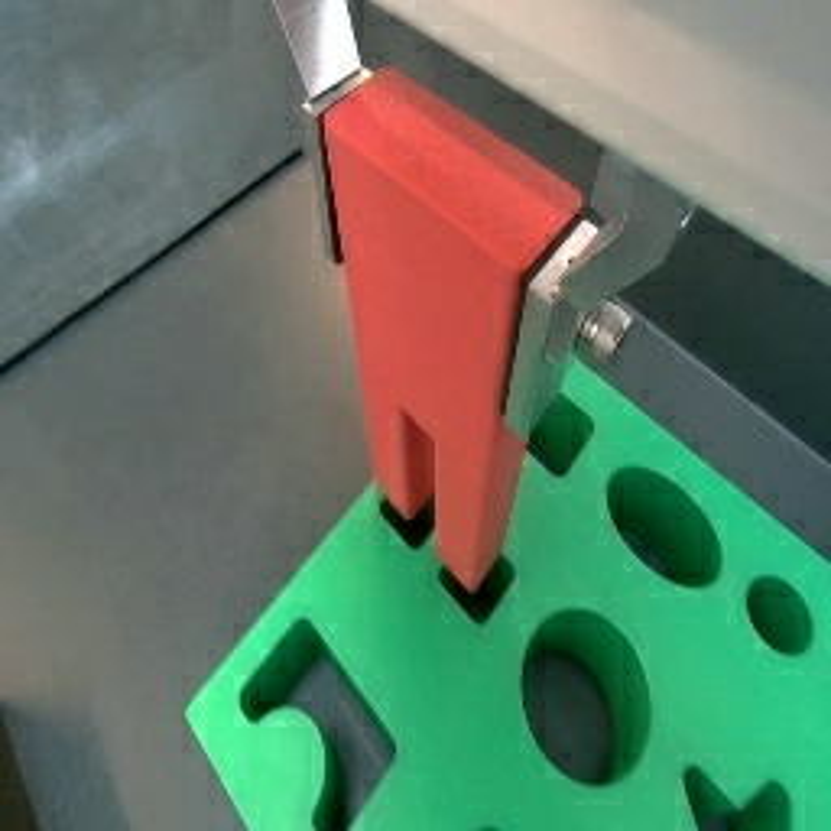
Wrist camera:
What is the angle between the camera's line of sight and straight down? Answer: roughly 34 degrees
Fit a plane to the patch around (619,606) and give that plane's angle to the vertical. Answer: roughly 89 degrees
